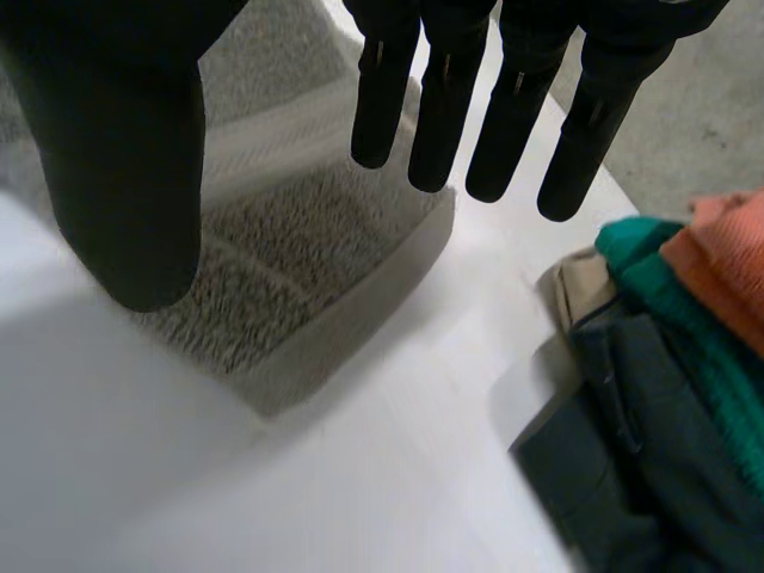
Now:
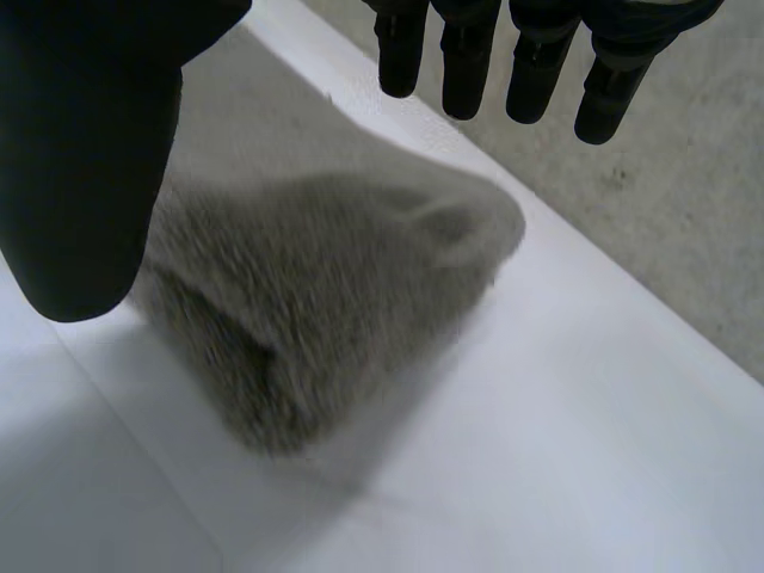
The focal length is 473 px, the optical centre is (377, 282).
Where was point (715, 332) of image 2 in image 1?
[626, 177]
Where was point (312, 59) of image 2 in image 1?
out of view
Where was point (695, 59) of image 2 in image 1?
out of view
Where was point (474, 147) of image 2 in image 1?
out of view
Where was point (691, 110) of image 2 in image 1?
out of view
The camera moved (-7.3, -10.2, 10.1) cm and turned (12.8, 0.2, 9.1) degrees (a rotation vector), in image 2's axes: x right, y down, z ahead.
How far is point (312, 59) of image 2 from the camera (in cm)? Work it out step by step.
Match in image 1: out of view, so can't triangulate
Depth ≈ 57.8 cm
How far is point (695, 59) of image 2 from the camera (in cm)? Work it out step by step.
Match in image 1: out of view, so can't triangulate
Depth ≈ 46.7 cm
